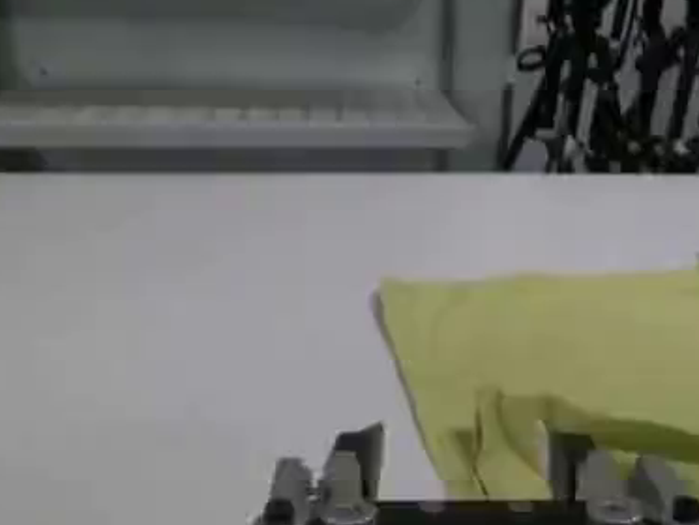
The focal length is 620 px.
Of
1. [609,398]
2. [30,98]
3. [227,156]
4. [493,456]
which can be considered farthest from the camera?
[227,156]

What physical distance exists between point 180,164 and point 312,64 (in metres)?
0.368

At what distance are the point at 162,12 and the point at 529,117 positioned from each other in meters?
0.823

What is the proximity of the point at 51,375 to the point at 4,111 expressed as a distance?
3.136 feet

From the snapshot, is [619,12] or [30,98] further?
[30,98]

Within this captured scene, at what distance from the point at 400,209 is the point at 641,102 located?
3.059 ft

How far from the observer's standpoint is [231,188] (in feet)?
2.041

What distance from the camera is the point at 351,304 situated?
16.51 inches

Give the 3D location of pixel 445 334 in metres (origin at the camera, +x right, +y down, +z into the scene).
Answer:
(0.059, 0.044, 0.375)

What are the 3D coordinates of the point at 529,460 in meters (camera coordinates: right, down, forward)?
(0.083, 0.091, 0.274)

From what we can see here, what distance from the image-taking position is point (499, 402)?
0.312 meters

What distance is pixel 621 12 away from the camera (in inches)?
41.88

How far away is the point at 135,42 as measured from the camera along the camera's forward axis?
1381mm

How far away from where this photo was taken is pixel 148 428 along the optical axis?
0.309 metres

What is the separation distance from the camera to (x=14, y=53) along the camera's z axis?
1372 millimetres

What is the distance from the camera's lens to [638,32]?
4.041ft

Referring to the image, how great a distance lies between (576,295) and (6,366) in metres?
0.351

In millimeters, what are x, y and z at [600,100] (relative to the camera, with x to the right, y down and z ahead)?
(477, -308, 1138)

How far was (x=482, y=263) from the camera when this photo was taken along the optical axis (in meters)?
0.476

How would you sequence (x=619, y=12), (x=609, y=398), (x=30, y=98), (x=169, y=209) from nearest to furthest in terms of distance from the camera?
(x=609, y=398) → (x=169, y=209) → (x=619, y=12) → (x=30, y=98)

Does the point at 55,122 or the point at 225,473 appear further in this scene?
the point at 55,122

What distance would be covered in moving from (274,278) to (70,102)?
0.942 metres

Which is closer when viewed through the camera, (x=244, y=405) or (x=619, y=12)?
(x=244, y=405)
